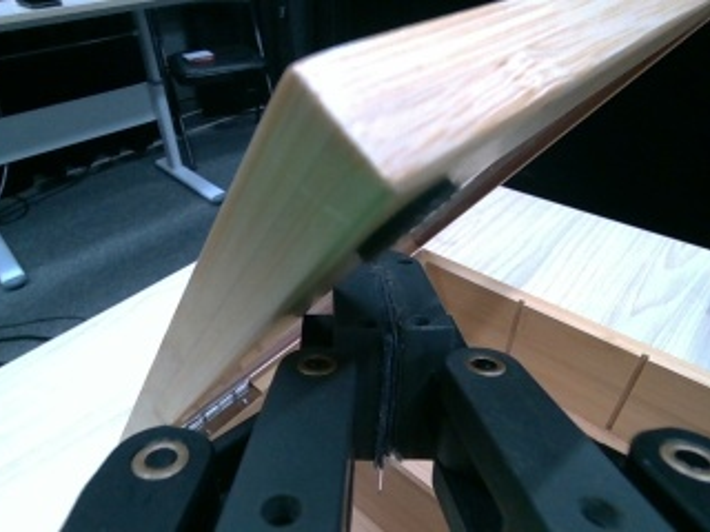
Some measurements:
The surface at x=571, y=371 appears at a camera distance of 1 ft.
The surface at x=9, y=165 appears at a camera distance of 6 ft.
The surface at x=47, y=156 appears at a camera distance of 7 ft.
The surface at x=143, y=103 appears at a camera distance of 6 ft.
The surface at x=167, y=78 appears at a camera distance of 7 ft.
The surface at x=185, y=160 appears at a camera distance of 7 ft.
